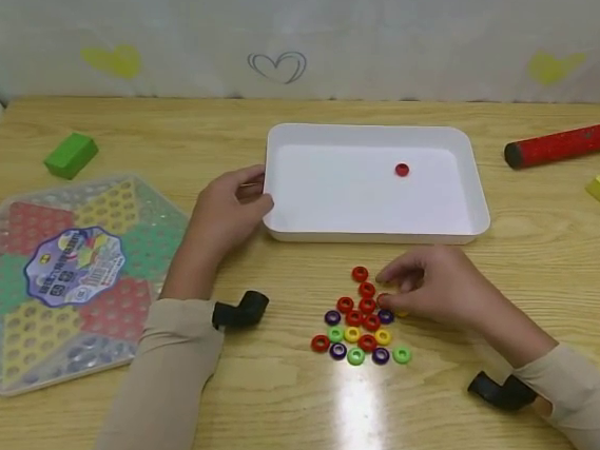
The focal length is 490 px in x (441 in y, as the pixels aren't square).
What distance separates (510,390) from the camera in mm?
473

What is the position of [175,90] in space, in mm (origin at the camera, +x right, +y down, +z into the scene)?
(-187, -225, 727)

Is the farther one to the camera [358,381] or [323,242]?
[323,242]

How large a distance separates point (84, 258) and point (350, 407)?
1.096 ft

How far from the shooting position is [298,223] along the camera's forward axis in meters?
0.604

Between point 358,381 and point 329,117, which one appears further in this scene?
point 329,117

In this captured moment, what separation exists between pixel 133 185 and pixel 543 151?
0.551 m

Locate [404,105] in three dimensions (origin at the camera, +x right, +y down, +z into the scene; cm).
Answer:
(16.1, -20.4, 73.2)

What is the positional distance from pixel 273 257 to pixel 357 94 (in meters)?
0.324

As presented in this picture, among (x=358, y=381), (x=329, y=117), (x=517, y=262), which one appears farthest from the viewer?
(x=329, y=117)

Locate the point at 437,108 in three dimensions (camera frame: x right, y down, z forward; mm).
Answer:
(213, -200, 731)

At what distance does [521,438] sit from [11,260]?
561 millimetres

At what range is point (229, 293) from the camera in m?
0.564

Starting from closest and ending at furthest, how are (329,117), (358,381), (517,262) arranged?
(358,381) < (517,262) < (329,117)

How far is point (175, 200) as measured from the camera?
61.5 cm

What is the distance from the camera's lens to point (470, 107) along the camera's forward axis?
0.736 metres

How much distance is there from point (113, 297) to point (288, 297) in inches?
7.30

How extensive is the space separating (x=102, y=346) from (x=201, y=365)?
0.388ft

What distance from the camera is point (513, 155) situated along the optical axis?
65.7 centimetres

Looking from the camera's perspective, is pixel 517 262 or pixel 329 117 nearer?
pixel 517 262

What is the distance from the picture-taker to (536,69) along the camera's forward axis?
674 millimetres

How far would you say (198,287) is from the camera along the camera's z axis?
490 mm

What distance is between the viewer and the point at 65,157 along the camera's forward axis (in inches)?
24.52
